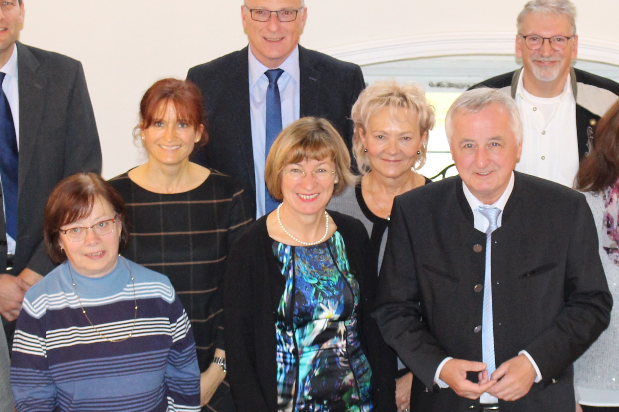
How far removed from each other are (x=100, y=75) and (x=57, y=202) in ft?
8.31

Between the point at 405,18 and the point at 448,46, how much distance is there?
0.25 m

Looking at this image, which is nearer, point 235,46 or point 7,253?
point 7,253

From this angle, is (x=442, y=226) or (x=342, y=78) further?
(x=342, y=78)

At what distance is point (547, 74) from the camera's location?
3.12 m

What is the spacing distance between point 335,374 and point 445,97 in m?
3.15

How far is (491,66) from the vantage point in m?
5.28

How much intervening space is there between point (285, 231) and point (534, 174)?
106 centimetres

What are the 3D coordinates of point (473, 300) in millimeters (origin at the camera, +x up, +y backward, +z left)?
(-235, -2388, -407)

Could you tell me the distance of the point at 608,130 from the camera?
2.49 meters

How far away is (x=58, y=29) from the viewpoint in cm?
479

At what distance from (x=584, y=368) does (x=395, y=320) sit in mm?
564

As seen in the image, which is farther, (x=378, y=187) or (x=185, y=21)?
(x=185, y=21)

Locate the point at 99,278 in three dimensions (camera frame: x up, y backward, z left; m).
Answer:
(-0.18, -2.43, 0.51)

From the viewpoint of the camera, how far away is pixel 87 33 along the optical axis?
4783mm

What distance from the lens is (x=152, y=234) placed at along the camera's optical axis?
2.73m

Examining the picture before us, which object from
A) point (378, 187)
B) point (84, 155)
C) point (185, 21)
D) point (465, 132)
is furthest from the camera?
point (185, 21)

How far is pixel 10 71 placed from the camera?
3.29 meters

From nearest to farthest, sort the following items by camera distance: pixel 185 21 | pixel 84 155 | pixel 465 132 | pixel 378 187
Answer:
pixel 465 132 → pixel 378 187 → pixel 84 155 → pixel 185 21

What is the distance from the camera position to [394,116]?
2.72m

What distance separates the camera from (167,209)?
9.00 ft

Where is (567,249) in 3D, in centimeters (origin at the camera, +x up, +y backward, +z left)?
(-11, -238, -65)

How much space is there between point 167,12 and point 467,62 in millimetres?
1639
